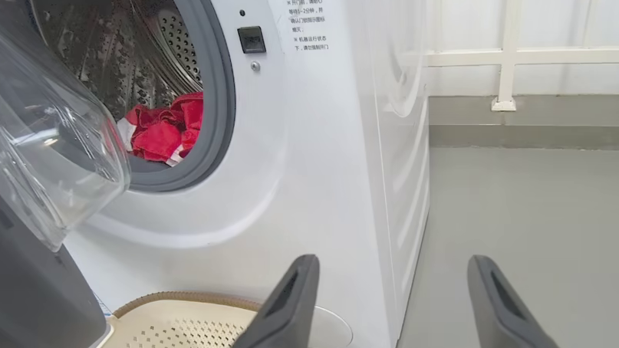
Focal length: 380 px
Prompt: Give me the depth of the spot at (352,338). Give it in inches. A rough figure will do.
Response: Roughly 21 inches from the viewpoint.

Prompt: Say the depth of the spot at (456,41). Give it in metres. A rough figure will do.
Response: I'd say 1.24 metres.

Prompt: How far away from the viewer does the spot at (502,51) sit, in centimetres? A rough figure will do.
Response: The depth is 114 centimetres.

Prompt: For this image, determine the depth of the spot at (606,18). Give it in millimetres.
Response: Around 1022 millimetres.

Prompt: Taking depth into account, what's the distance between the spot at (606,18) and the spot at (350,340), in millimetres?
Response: Around 1177 millimetres.

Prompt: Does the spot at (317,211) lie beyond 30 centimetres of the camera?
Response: yes

